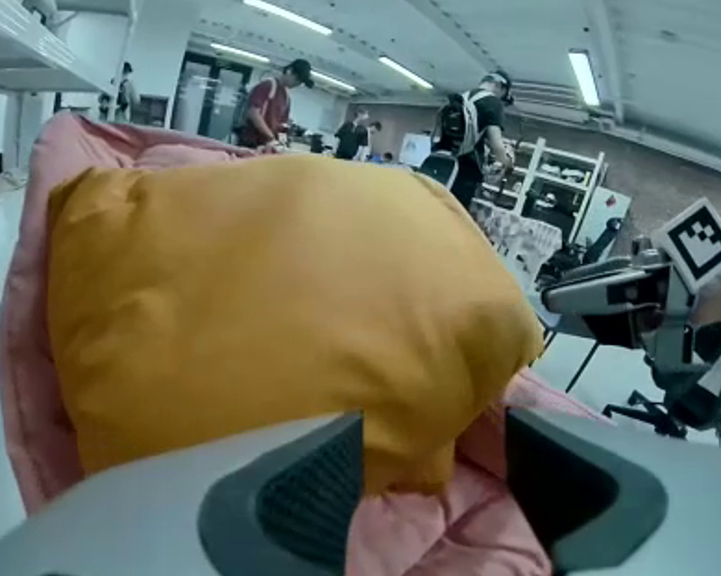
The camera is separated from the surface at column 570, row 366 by 142.7 cm.
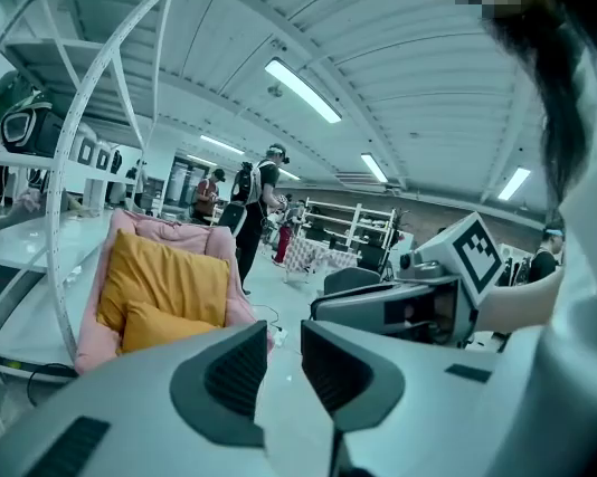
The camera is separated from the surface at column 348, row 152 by 361.1 cm.
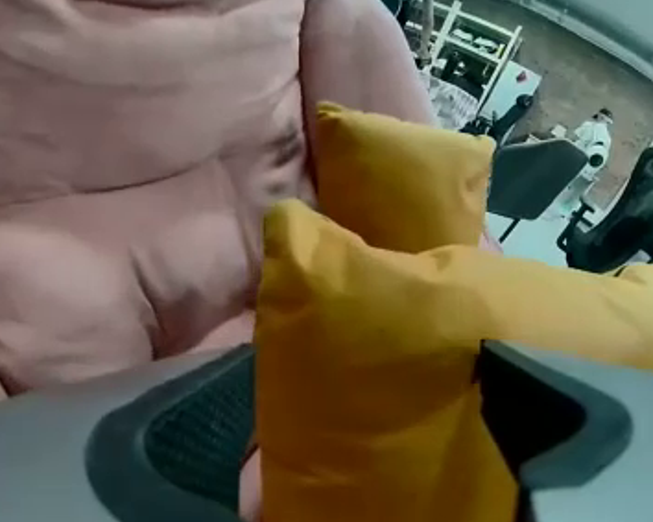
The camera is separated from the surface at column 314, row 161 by 31.4 cm.
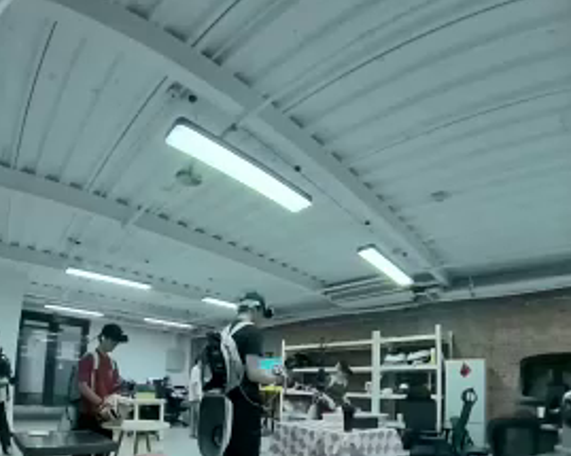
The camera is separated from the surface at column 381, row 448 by 183.7 cm.
